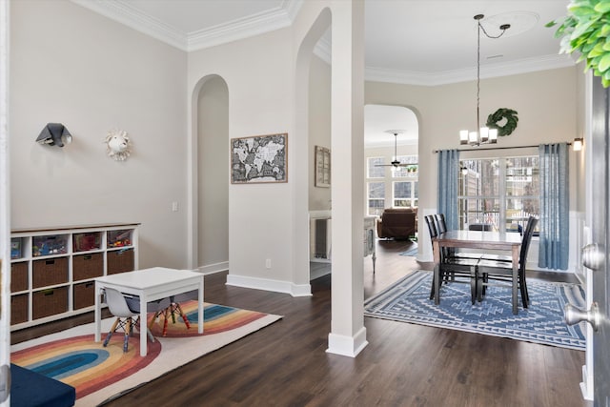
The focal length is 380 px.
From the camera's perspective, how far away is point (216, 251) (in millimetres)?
6113

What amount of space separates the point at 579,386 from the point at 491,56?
5.15 metres

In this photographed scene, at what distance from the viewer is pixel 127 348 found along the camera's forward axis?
2875mm

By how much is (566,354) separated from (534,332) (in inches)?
17.7

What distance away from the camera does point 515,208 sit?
663cm

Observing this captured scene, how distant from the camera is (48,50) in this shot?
151 inches

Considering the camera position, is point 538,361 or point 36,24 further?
point 36,24

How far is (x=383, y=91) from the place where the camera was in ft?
22.9

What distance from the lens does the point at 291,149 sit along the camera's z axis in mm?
4688

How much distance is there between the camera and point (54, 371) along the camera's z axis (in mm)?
2562

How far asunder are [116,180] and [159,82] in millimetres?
1466

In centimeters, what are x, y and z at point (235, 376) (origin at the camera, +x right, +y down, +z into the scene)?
(-46, 116, 256)

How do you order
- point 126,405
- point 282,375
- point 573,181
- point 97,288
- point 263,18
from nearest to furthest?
1. point 126,405
2. point 282,375
3. point 97,288
4. point 263,18
5. point 573,181

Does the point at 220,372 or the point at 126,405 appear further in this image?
the point at 220,372

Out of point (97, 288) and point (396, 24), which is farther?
point (396, 24)

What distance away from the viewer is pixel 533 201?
21.2 ft

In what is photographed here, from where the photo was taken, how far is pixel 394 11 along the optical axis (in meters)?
4.60

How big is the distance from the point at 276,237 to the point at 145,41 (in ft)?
9.81

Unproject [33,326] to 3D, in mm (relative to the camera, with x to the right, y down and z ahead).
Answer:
(-2460, 1116, 3475)

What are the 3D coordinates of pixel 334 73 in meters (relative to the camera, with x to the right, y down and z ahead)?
(0.23, -1.04, 3.06)

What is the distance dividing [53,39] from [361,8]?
3.12 metres

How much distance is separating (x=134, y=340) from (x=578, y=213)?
626 centimetres

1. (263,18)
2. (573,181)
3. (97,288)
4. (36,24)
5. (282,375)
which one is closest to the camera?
(282,375)
